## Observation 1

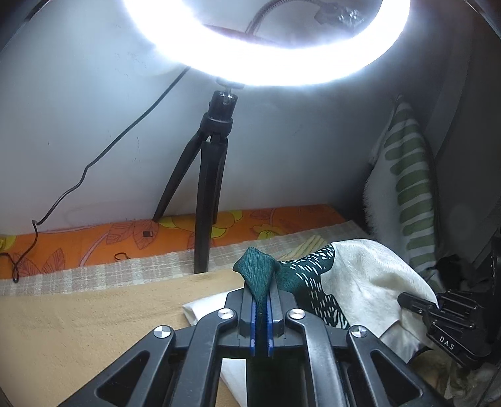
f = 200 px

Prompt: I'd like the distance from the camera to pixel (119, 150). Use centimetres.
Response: Roughly 18.7 centimetres.

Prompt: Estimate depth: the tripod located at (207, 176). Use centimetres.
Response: Roughly 19.7 centimetres.

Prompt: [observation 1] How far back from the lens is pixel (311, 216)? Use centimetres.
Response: Roughly 45.7 centimetres.

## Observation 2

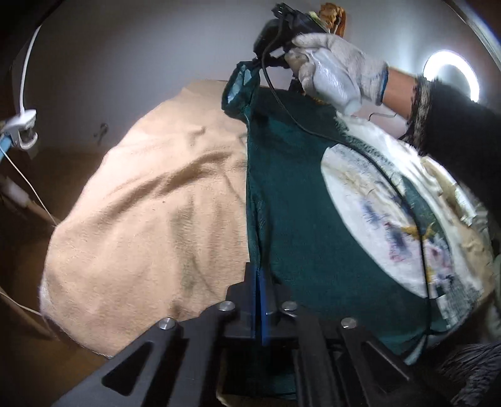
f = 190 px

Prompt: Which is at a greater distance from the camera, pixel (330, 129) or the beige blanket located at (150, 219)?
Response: Pixel (330, 129).

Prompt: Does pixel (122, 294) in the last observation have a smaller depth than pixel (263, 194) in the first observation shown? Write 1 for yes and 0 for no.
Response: 1

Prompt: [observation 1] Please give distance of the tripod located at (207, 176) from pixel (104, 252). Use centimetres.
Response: Roughly 16.7 centimetres.

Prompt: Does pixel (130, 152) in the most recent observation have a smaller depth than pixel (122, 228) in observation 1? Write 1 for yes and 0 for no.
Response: 1

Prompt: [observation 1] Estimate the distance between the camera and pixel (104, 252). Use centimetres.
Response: Roughly 20.1 centimetres.

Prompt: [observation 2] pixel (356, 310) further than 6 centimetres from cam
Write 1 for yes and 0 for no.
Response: 1

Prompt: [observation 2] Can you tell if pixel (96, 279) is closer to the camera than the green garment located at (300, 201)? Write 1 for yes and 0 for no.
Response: 1

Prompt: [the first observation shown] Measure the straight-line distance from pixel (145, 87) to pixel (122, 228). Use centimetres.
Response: Roughly 18.9 centimetres.

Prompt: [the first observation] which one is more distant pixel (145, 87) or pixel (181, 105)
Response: Pixel (181, 105).

